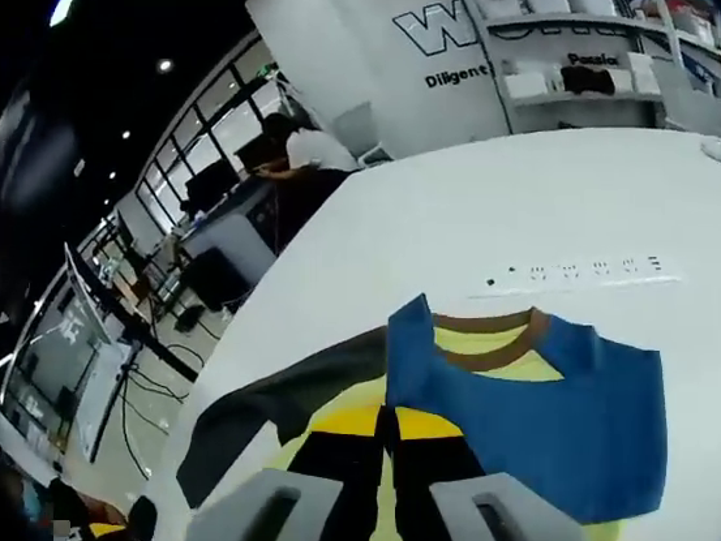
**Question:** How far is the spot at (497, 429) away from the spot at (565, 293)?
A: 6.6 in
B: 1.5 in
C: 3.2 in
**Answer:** A

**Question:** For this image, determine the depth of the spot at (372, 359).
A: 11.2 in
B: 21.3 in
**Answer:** A

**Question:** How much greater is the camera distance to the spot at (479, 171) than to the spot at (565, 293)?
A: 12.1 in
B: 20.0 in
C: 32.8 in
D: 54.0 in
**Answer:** A

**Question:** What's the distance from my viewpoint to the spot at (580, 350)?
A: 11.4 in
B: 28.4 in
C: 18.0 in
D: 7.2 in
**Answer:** D

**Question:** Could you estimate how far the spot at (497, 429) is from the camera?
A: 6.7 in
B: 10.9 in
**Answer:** A

